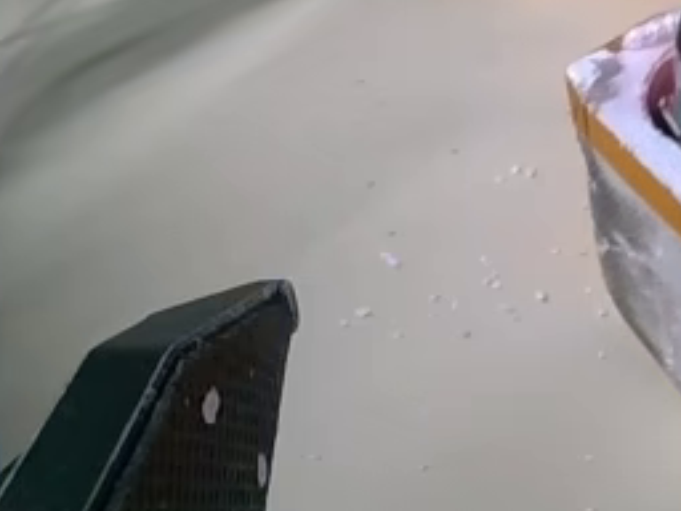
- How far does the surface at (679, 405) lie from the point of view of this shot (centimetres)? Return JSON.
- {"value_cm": 35.0}
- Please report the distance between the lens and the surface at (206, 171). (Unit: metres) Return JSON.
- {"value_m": 0.474}
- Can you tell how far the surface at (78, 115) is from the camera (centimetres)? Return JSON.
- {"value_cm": 51.6}
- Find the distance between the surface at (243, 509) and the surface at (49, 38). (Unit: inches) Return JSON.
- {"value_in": 20.3}
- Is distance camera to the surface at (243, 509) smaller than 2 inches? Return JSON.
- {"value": false}
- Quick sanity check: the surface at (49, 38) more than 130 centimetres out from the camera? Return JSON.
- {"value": false}
